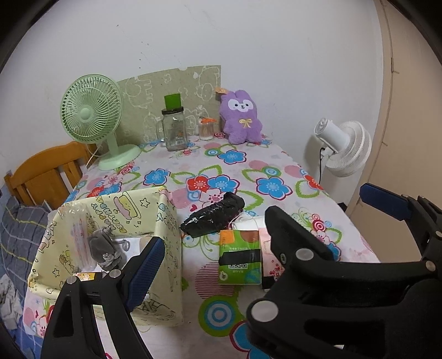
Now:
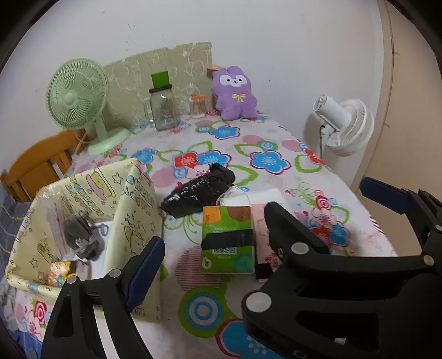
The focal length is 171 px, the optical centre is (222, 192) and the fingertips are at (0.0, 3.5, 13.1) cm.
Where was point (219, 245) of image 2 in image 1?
[233, 262]
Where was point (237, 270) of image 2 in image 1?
[247, 282]
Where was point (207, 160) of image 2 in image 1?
[218, 185]
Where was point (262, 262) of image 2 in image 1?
[267, 275]
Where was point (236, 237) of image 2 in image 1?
[247, 255]
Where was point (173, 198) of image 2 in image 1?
[192, 221]
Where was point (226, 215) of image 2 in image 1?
[239, 237]
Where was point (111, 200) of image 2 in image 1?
[136, 220]
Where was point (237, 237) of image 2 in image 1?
[248, 255]
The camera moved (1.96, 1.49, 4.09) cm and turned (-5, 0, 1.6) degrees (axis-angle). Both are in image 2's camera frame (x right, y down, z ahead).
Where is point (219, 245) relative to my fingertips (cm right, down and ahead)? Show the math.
Match in image 1: (233, 262)
Lens distortion: too large to triangulate
Depth by eye ≈ 16.6 cm
Right of the camera ≈ -0.4 cm
Down from the camera ≈ 5.3 cm
From the fingertips = (right, down, depth) − fingertips = (-0.4, 5.3, 16.6) − (0.0, 3.5, 13.1) = (-0.4, 1.8, 3.5) cm
If I closed now, would that point be between the fingertips? no
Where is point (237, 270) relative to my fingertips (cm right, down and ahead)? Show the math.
Match in image 1: (247, 282)
Lens distortion: too large to triangulate
Depth by eye ≈ 15.3 cm
Right of the camera ≈ 1.4 cm
Down from the camera ≈ 7.6 cm
From the fingertips = (right, down, depth) − fingertips = (1.4, 7.6, 15.3) − (0.0, 3.5, 13.1) = (1.4, 4.1, 2.2) cm
If I closed now, would that point be between the fingertips? no
